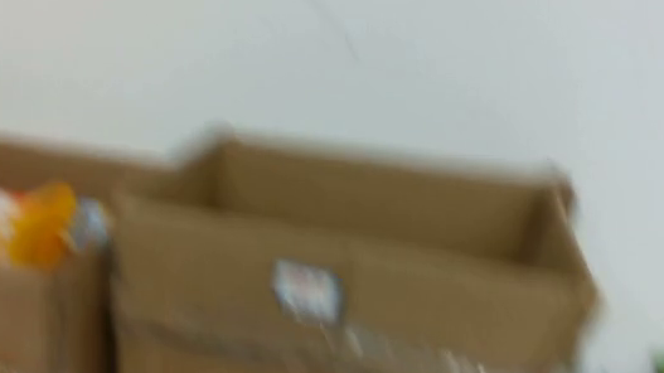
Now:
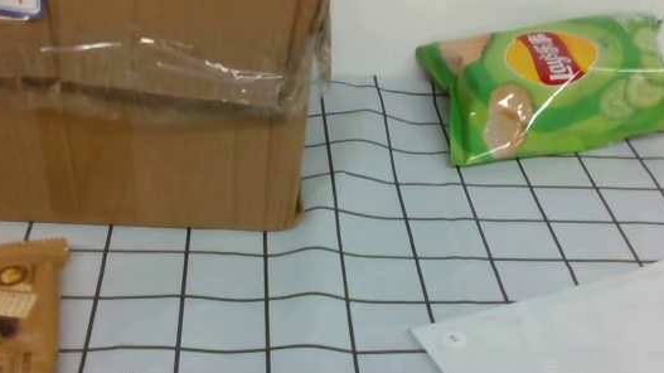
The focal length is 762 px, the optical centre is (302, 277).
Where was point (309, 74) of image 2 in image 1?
out of view
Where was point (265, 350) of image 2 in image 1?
out of view
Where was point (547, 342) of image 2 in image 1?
out of view
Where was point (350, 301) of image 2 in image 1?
out of view
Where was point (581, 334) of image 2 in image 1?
out of view
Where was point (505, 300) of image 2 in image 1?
out of view
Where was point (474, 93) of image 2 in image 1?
out of view
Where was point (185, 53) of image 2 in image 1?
[444, 358]
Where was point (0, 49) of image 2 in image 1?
[291, 329]
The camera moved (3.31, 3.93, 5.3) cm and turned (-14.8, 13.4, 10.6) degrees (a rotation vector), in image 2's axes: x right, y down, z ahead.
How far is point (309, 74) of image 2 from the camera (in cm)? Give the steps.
In image 1: out of view, so can't triangulate
Depth ≈ 40.4 cm
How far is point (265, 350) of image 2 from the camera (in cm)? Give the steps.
In image 1: out of view, so can't triangulate
Depth ≈ 41.0 cm
